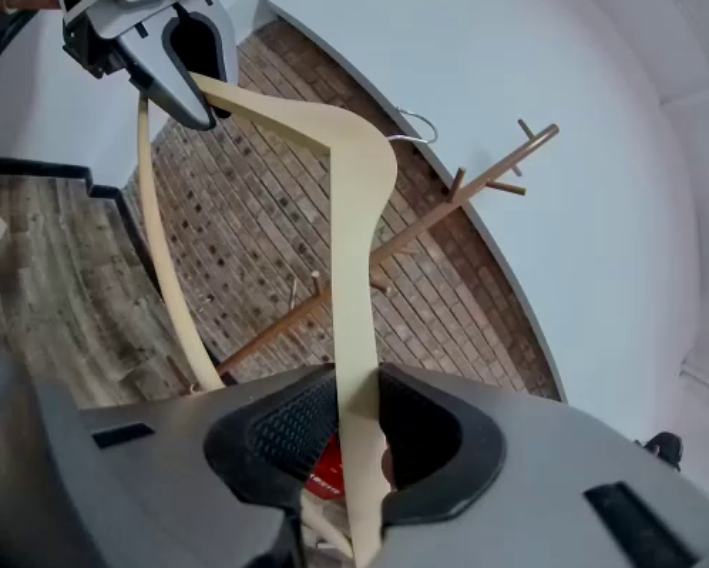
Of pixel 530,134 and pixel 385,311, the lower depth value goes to pixel 530,134.
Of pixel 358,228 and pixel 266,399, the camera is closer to pixel 266,399.
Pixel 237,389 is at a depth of 0.077 m.
